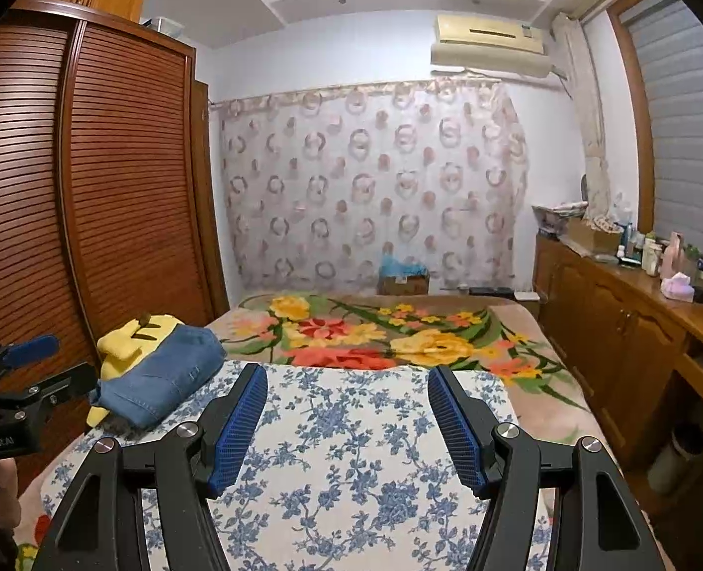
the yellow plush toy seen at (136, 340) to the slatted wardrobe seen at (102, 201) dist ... 445 mm
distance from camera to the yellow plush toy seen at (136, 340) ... 737 mm
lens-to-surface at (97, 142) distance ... 643 mm
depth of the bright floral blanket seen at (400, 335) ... 1214 mm
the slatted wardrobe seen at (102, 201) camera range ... 707 mm
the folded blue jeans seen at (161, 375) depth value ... 450 mm
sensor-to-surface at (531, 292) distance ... 2000 mm
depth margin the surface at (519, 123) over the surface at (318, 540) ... 1458 mm
